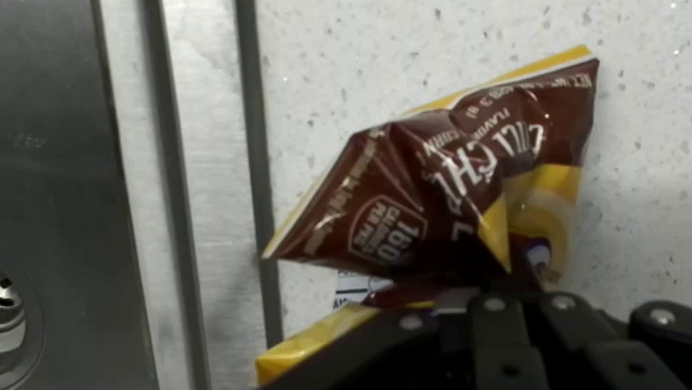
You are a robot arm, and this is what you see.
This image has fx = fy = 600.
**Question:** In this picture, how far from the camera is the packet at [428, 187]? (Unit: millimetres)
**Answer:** roughly 148 mm

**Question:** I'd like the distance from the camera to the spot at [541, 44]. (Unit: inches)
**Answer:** roughly 7.6 in

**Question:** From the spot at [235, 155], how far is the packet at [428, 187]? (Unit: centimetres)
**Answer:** roughly 8.2 cm

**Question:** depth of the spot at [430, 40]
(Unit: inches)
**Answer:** roughly 7.7 in

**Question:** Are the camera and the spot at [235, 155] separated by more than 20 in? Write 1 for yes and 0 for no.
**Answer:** 0

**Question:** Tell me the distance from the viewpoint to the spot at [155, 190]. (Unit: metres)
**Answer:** roughly 0.214 m

